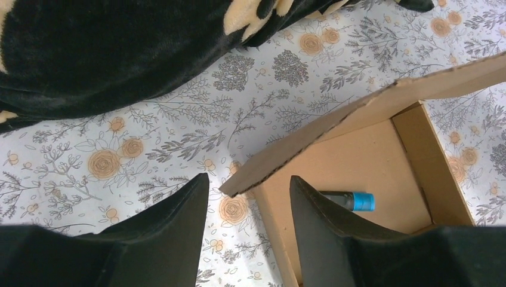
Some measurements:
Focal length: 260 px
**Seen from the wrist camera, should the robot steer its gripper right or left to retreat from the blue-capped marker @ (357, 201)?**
left

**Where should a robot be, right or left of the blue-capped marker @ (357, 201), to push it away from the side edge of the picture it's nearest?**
right

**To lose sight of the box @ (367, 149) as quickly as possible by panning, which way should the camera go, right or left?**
left

